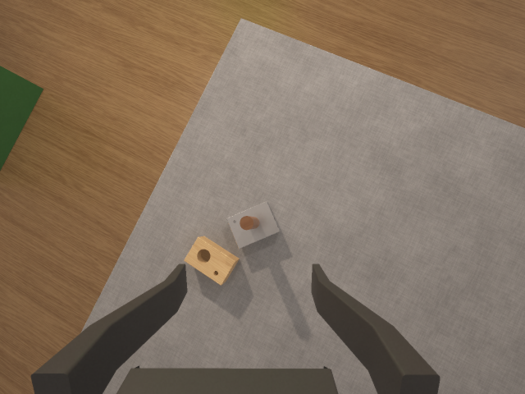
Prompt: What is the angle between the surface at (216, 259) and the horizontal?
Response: 0°

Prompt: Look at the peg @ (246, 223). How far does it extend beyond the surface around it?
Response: 6 cm

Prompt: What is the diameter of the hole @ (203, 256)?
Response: 2 cm

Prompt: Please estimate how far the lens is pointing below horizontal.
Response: 82°

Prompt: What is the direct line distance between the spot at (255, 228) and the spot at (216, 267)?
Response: 8 cm

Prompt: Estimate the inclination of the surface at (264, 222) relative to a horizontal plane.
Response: 0°

